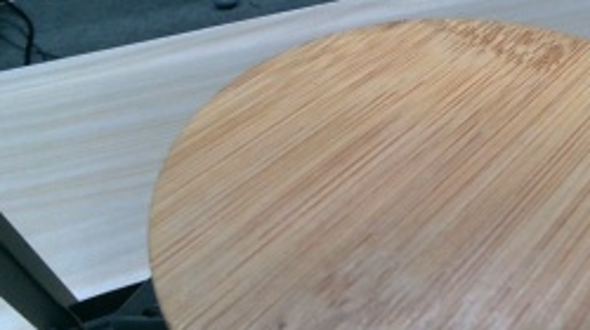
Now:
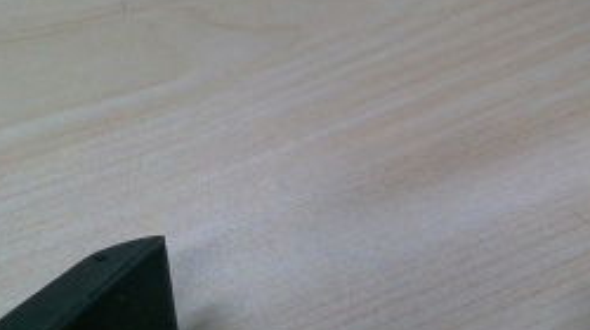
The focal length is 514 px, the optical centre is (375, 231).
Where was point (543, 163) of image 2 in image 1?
out of view
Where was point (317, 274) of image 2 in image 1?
out of view
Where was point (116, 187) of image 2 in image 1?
out of view
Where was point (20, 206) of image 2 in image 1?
out of view
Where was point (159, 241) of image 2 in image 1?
out of view
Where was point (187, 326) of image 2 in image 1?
out of view
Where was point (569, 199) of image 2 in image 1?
out of view
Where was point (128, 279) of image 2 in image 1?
on the gripper
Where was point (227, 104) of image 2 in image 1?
out of view
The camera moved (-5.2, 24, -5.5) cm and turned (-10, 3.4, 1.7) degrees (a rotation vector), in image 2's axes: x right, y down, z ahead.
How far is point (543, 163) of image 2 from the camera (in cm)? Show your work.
In image 1: out of view, so can't triangulate
Depth ≈ 11.9 cm
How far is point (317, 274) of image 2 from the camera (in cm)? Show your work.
In image 1: out of view, so can't triangulate
Depth ≈ 10.6 cm
